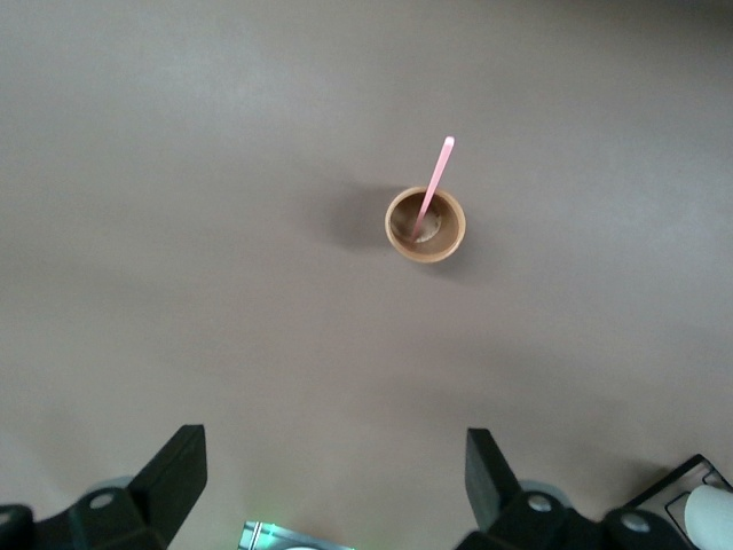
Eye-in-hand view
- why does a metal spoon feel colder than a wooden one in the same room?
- metal carries heat away from your hand faster than wood does.
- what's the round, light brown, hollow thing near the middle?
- a cup
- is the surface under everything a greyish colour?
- yes, it is
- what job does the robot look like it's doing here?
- maybe putting a pink stick in a cup or taking it out
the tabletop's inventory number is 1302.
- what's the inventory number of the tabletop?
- the tabletop's inventory number is 1302.
- The spot at pixel (8, 149) or the chopstick at (435, 182): which one is nearer the camera? Answer in a sentence.
- The nearer one is the chopstick at (435, 182).
